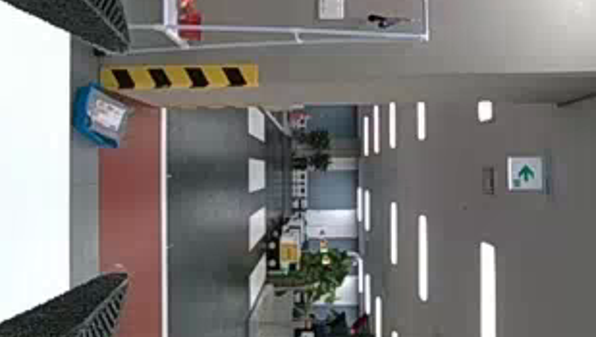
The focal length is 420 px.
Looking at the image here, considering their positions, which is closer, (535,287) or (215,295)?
(535,287)

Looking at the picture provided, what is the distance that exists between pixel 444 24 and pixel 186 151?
2369 mm

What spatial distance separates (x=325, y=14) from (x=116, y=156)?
1366 millimetres

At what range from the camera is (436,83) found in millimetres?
2167

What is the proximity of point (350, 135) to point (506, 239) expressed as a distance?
7642 millimetres

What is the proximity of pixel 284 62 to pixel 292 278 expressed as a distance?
23.738ft

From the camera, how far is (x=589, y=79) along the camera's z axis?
6.745 ft

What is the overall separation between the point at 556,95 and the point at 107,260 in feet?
8.934

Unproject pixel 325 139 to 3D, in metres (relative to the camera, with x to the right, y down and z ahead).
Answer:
(0.712, -0.768, 11.048)

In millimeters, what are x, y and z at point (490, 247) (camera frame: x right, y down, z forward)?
(1777, 728, 3849)

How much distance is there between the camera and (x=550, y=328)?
2.904m

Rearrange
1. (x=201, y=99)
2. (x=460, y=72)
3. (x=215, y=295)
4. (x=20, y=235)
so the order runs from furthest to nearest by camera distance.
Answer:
(x=215, y=295) > (x=201, y=99) > (x=460, y=72) > (x=20, y=235)

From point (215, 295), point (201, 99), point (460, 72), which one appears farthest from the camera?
point (215, 295)

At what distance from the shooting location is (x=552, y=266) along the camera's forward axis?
287.2cm

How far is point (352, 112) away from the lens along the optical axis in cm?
1104.6

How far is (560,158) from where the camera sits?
2.741 meters

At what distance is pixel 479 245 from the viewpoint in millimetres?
4158

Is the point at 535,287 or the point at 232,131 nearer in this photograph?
the point at 535,287

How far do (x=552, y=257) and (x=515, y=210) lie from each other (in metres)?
0.578

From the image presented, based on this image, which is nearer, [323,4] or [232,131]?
[323,4]

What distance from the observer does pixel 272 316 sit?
828.4 cm

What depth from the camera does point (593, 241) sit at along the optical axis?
2430 millimetres

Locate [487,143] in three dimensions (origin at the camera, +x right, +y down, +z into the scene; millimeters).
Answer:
(1787, -239, 3939)
